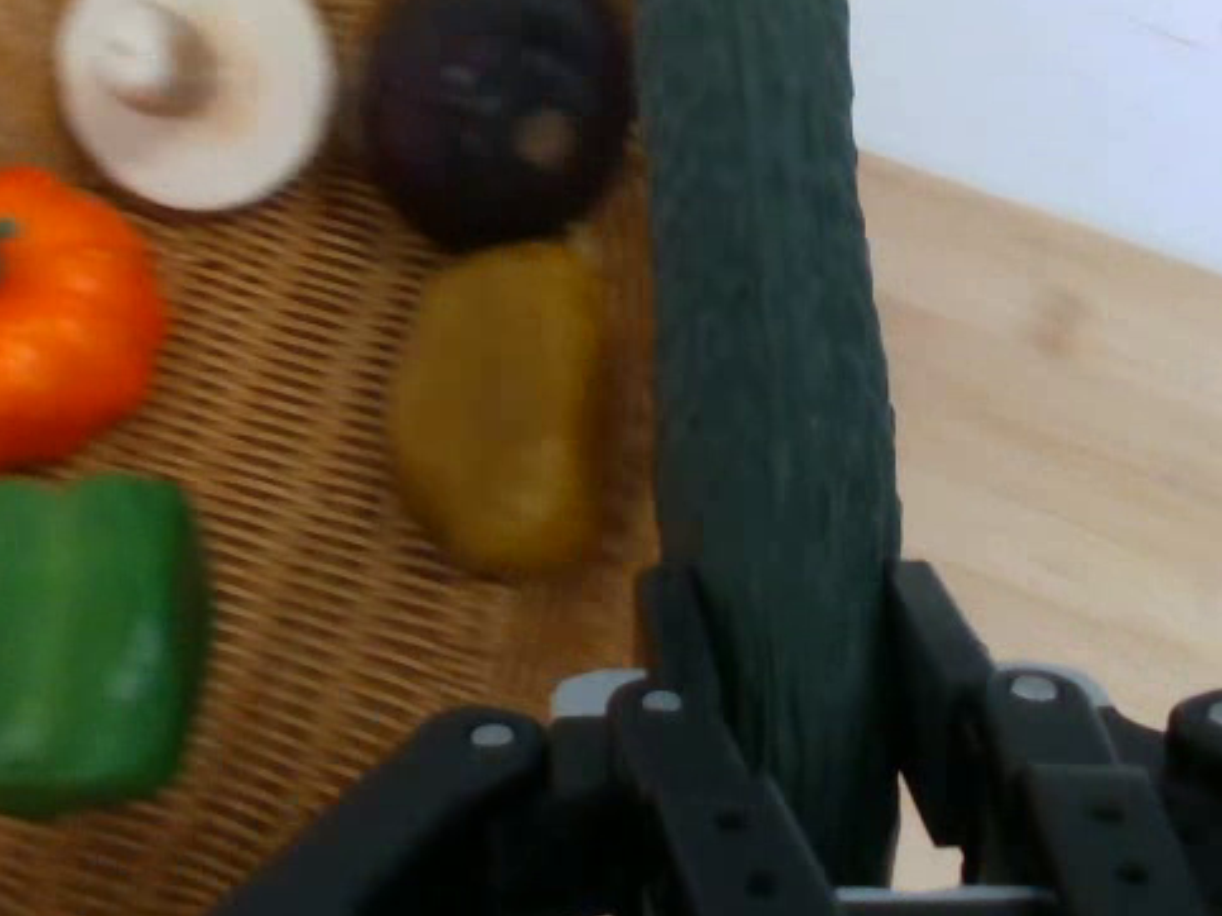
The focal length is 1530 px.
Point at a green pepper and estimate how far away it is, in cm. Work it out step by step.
Pixel: (54, 636)
Endpoints: (63, 482), (63, 813)
Span in pixels = 813 − 482 = 331 px
True span ≈ 7.8 cm
Distance from the camera = focal length × true span ÷ span in pixels = 1530 × 7.8 ÷ 331 = 36.1 cm
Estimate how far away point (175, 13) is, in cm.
43.2
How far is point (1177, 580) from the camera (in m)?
0.425
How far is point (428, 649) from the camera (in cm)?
41.8
